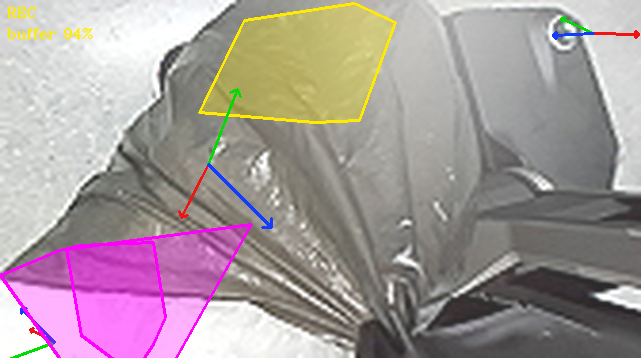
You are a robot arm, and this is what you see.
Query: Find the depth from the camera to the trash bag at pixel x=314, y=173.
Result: The camera sees the trash bag at pixel x=314, y=173 at a depth of 14.5 cm.
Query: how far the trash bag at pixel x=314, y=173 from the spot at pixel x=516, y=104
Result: The distance separating the trash bag at pixel x=314, y=173 and the spot at pixel x=516, y=104 is roughly 47.3 cm.
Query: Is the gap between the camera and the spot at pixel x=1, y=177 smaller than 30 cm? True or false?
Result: False
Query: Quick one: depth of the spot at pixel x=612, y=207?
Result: The distance between the lens and the spot at pixel x=612, y=207 is 27.8 cm.
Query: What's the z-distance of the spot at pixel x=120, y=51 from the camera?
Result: The spot at pixel x=120, y=51 sits 67.8 cm from the camera.
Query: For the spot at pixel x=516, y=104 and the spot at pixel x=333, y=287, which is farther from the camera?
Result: Comparing the spot at pixel x=333, y=287 and the spot at pixel x=516, y=104, the more distant object is the spot at pixel x=516, y=104.
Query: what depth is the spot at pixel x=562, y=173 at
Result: The z-distance from the camera to the spot at pixel x=562, y=173 is 50.3 cm.
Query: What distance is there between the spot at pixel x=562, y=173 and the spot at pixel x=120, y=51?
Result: From the spot at pixel x=562, y=173 to the spot at pixel x=120, y=51 it is 80.3 cm.
